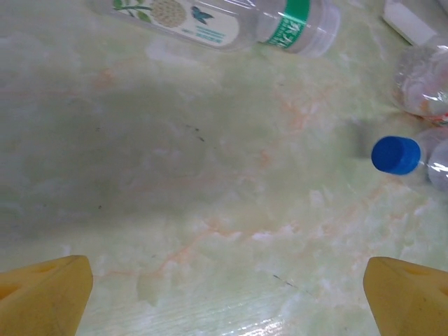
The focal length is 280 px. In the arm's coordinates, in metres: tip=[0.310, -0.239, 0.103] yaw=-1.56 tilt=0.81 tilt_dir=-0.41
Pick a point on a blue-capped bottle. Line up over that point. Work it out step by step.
Blue-capped bottle: at (395, 155)
Spot straight below the gripper: (173, 241)
Gap right in the image ≈ 0.159 m
Gap up in the image ≈ 0.064 m
Image right, in the arm's axes = (cos(yaw), sin(yaw)) = (cos(-1.56), sin(-1.56)) = (0.011, -1.000)
Image up, in the arm's axes = (-sin(yaw), cos(yaw)) = (1.000, 0.011)
Move = gap right × image right + gap up × image up = 0.159 × (0.011, -1.000) + 0.064 × (1.000, 0.011) = (0.066, -0.158) m
Goal = tip + move = (0.310, -0.239) + (0.066, -0.158) = (0.376, -0.397) m
Distance to move = √(0.066² + (-0.158)²) = 0.171 m
Lined up before the move (within 0.02 m)? 0.171 ≥ 0.02, so no
